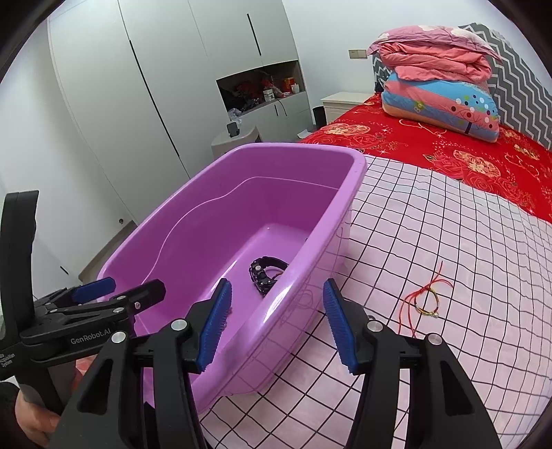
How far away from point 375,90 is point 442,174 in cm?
137.7

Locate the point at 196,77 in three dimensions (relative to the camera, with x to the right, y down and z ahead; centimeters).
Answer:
(-57.6, -112.7, 111.9)

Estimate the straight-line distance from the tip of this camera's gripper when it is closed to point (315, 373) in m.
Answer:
0.200

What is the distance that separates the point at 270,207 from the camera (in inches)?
17.26

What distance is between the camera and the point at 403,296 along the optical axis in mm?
289

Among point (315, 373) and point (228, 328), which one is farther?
point (228, 328)

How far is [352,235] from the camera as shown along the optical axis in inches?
15.62

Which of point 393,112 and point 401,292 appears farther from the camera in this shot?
point 393,112

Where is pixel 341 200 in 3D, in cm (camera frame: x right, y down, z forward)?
(6.2, -3.4, 19.6)

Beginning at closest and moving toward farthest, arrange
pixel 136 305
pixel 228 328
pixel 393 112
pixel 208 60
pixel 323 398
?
pixel 136 305, pixel 323 398, pixel 228 328, pixel 393 112, pixel 208 60

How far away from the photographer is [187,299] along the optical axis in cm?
35.5

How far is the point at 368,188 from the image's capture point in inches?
19.13

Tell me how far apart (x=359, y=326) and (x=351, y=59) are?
84.98 inches

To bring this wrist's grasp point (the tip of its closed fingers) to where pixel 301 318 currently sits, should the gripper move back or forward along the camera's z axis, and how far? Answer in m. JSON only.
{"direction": "forward", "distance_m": 0.114}

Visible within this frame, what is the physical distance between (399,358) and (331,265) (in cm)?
22.2

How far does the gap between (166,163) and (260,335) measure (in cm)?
149.8

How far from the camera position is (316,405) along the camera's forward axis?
0.213 m

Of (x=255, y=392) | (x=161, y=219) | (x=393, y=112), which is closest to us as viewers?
(x=255, y=392)

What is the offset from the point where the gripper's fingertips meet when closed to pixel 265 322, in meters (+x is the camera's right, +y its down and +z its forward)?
(-0.009, 0.021, 0.003)

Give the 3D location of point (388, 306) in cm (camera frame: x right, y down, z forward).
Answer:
(17.3, 11.0, 28.5)

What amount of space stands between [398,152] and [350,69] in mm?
1542

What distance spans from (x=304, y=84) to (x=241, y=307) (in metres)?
2.342

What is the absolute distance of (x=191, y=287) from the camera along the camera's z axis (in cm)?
35.8

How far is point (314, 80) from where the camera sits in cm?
176.8

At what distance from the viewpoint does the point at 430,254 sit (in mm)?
321

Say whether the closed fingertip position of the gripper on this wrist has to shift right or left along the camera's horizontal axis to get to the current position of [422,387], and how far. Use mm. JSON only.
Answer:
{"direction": "right", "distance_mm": 55}

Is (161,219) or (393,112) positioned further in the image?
(393,112)
